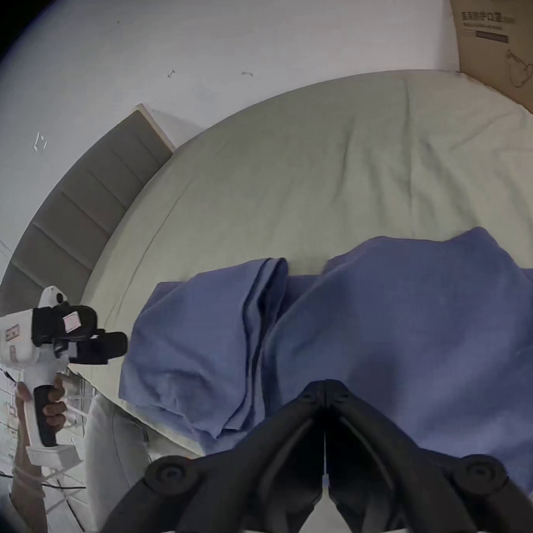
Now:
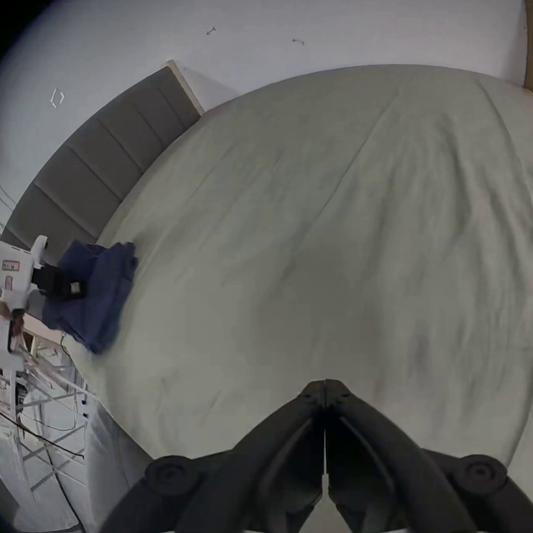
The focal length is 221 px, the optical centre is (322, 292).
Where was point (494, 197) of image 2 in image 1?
[375, 169]
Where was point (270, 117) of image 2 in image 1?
[222, 149]
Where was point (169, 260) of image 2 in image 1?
[149, 269]
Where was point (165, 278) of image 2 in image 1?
[147, 282]
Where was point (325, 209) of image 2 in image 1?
[246, 211]
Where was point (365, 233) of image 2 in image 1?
[268, 220]
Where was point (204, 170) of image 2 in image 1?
[173, 200]
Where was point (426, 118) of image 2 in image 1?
[337, 123]
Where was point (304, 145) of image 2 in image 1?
[241, 168]
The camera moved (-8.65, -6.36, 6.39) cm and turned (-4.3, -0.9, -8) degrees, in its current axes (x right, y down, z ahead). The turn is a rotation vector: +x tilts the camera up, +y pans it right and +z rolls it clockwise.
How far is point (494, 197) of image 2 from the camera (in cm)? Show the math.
In image 1: (375, 169)
Lens distortion: too large to triangulate
Depth by eye ≈ 17.1 cm
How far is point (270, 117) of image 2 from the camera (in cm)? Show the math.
In image 1: (222, 149)
Lens distortion: too large to triangulate
Depth by eye ≈ 39.0 cm
